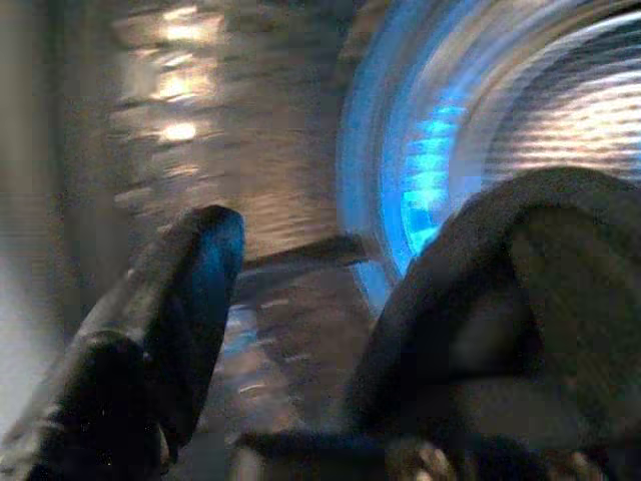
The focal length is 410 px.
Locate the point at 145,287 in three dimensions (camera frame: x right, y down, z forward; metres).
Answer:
(-0.026, 0.008, 0.060)

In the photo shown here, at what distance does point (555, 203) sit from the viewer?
7.4cm

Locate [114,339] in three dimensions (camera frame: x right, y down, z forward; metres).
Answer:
(-0.027, 0.014, 0.054)

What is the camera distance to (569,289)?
2.85 inches

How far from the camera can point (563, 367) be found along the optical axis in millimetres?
73

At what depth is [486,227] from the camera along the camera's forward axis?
86 millimetres

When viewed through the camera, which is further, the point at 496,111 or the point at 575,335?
the point at 496,111

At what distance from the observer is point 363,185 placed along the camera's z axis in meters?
0.502

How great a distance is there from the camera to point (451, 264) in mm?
91

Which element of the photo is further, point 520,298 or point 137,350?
point 520,298

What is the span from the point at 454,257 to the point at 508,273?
13 millimetres

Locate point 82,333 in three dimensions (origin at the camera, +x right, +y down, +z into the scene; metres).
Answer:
(-0.032, 0.013, 0.055)

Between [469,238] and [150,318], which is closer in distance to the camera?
[150,318]

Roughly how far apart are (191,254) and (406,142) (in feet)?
1.479

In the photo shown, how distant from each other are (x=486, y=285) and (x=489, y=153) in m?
0.419

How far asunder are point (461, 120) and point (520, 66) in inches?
3.17

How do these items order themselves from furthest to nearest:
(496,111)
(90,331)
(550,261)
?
(496,111) > (550,261) > (90,331)

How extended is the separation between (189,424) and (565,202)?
0.254 ft

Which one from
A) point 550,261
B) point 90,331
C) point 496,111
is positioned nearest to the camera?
point 90,331

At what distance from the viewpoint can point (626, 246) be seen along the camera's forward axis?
2.45 inches

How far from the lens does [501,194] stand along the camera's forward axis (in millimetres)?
85

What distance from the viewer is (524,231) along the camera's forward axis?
8.0 centimetres
